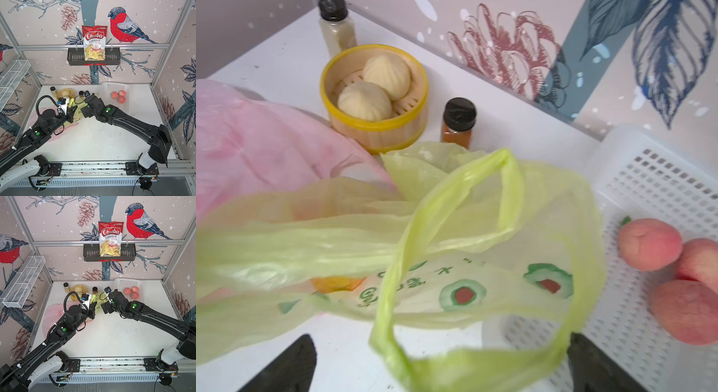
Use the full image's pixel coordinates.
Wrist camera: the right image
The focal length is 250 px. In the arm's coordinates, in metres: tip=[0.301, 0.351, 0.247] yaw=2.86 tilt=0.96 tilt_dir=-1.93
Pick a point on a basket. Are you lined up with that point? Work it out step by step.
Basket: at (664, 181)
Spot straight below the gripper: (438, 346)
Error right in the image ≈ 0.325 m
Error up in the image ≈ 0.192 m
Image right, in the arm's axes = (cos(yaw), sin(yaw)) = (cos(2.86), sin(2.86)) = (-0.961, 0.278)
Image up, in the arm's axes = (-sin(yaw), cos(yaw)) = (-0.278, -0.961)
Move = error right * image right + error up * image up = 0.325 * (-0.961, 0.278) + 0.192 * (-0.278, -0.961) = (-0.366, -0.094) m
New position = tip + move = (0.301, 0.351) + (-0.366, -0.094) = (-0.065, 0.257) m
Length of the move = sqrt((-0.366)^2 + (-0.094)^2) = 0.378 m
Lined up (within 0.02 m)? 0.378 >= 0.02, so no
